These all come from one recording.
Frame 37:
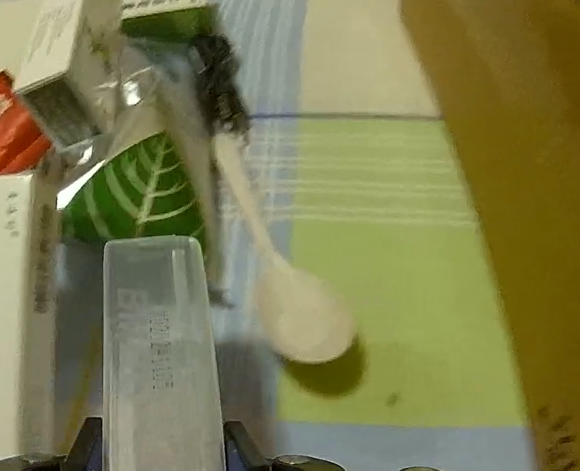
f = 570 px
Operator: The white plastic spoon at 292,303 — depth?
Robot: Approximately 21.8 cm.
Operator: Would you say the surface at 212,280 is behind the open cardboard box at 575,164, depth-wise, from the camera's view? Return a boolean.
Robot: True
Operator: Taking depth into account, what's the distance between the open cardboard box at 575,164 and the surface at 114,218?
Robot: roughly 16.6 cm
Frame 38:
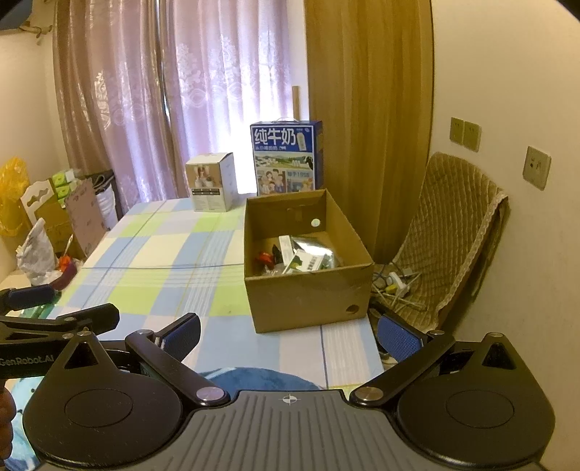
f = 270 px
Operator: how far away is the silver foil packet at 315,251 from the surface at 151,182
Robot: approx 163.0 cm
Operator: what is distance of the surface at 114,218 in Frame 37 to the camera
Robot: The surface at 114,218 in Frame 37 sits about 21.9 cm away.
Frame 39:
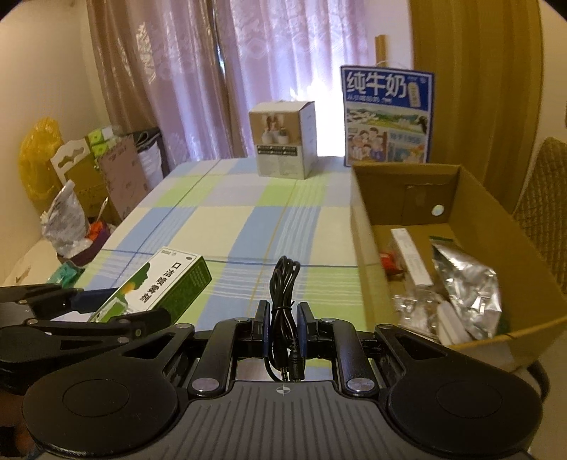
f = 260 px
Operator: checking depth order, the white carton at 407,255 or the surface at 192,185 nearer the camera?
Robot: the white carton at 407,255
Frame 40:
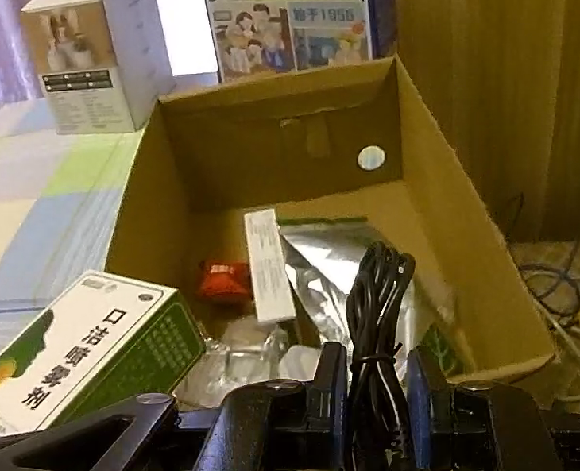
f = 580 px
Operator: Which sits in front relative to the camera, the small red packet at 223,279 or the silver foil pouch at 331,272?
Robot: I'd say the silver foil pouch.
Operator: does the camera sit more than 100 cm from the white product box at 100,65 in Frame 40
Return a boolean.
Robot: False
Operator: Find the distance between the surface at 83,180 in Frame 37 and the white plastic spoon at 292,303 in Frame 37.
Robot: Roughly 9.5 cm in a straight line.
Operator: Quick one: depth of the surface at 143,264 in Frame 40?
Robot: Roughly 38.6 cm.
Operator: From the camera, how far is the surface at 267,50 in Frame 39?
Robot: 119.8 cm, roughly.
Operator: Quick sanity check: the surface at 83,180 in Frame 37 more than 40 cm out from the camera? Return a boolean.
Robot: False
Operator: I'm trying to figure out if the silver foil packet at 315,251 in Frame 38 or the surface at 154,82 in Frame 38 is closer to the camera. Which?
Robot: Should be the silver foil packet at 315,251 in Frame 38.
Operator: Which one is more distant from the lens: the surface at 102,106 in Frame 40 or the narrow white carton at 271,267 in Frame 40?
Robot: The surface at 102,106 in Frame 40 is further.
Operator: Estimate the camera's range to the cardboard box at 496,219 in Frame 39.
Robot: The camera is 28.6 cm from the cardboard box at 496,219 in Frame 39.
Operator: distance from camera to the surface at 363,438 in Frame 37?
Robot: Approximately 19.4 cm.
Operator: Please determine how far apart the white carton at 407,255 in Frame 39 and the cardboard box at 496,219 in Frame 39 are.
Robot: Approximately 15.1 cm.
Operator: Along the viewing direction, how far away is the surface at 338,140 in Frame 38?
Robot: That's 92.3 cm.
